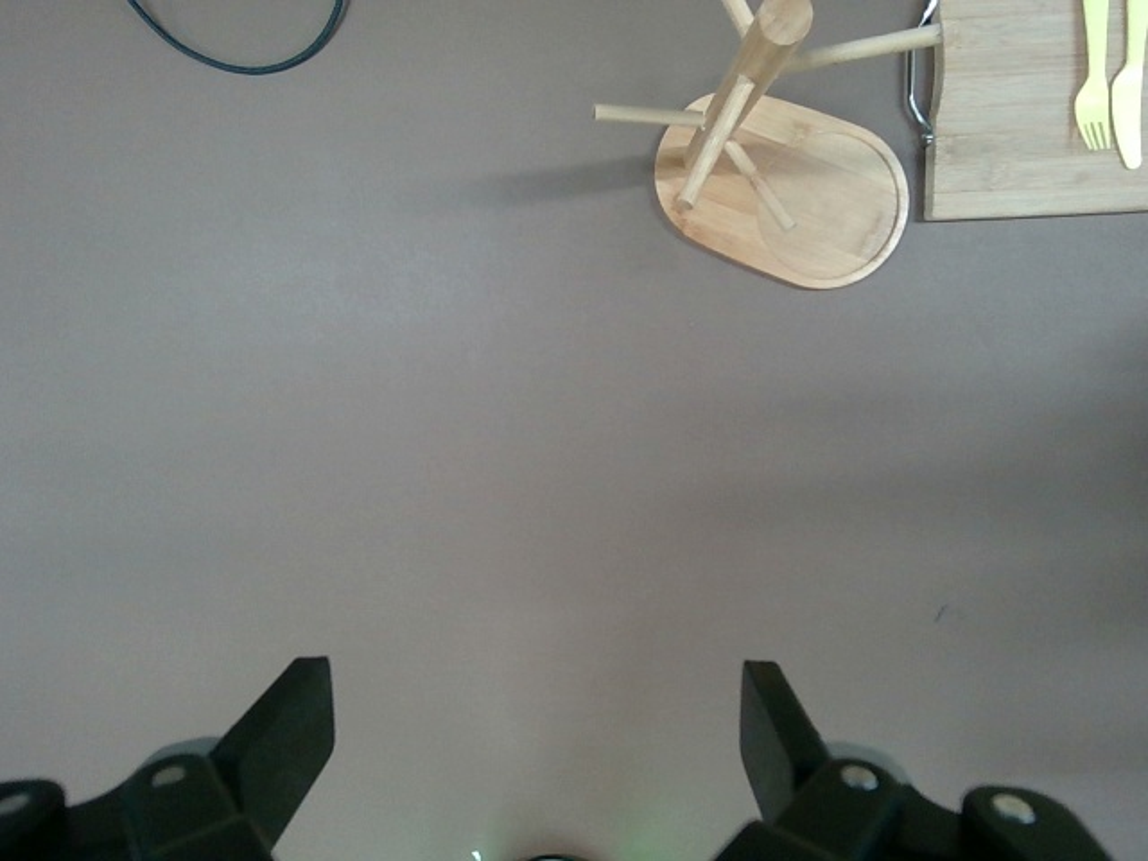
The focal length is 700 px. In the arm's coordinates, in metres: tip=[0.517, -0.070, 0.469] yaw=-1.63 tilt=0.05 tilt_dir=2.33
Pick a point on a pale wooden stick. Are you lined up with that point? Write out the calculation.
Pale wooden stick: pixel (922, 36)
Going straight down, the gripper lands at: (587, 441)
Offset right in the image ~ 0.178 m
Offset up in the image ~ 0.236 m
Image right, in the arm's axes = (cos(yaw), sin(yaw)) = (cos(-1.63), sin(-1.63)) = (-0.059, -0.998)
Image up, in the arm's axes = (-sin(yaw), cos(yaw)) = (0.998, -0.059)
Move = offset right * image right + offset up * image up = 0.178 * (-0.059, -0.998) + 0.236 * (0.998, -0.059) = (0.225, -0.192) m
Target = tip + move = (0.517, -0.070) + (0.225, -0.192) = (0.742, -0.262) m
Distance to move = sqrt(0.225**2 + (-0.192)**2) = 0.296 m
Lined up (within 0.02 m)? 0.296 >= 0.02, so no
